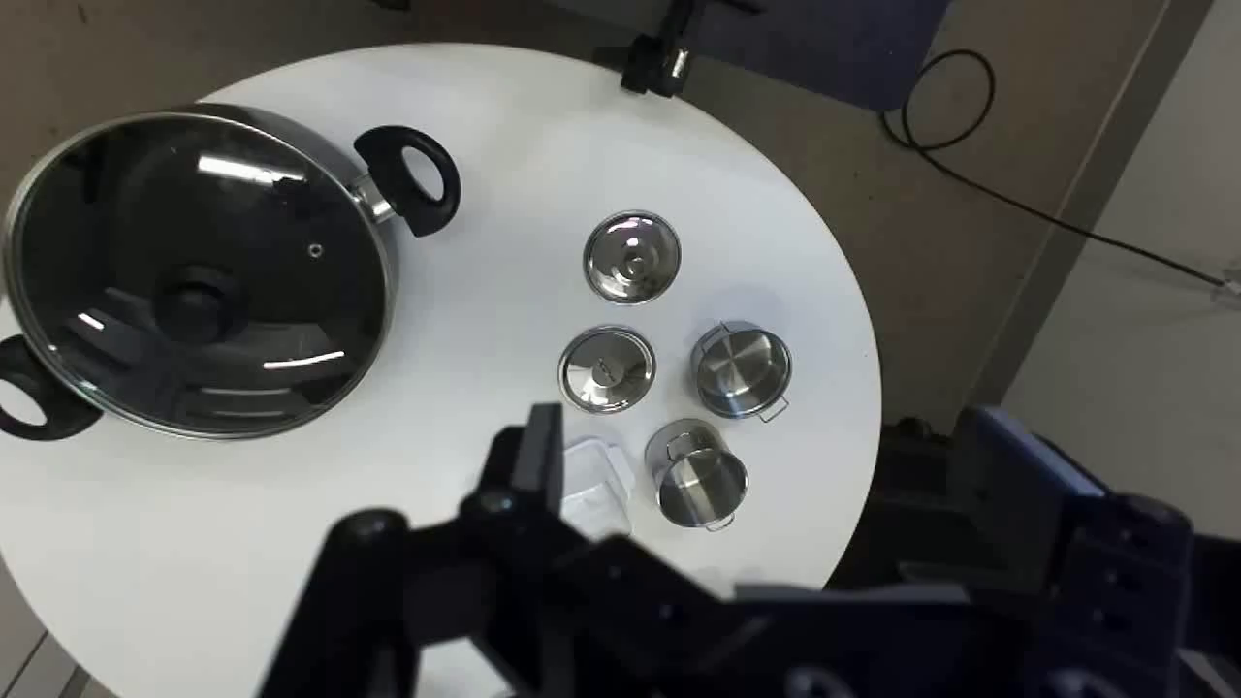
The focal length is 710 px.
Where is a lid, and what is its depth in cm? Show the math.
Pixel: (196, 260)
Endpoints: (181, 434), (212, 116)
Size in pixels = sqrt((212 - 181)**2 + (434 - 116)**2) = 320 px
True size ~ 25.8 cm
Distance = focal length * true size / size in pixels = 710 * 25.8 / 320 = 57.2 cm
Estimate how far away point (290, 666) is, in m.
0.081
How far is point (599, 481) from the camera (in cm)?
75.9
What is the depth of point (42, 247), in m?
0.524
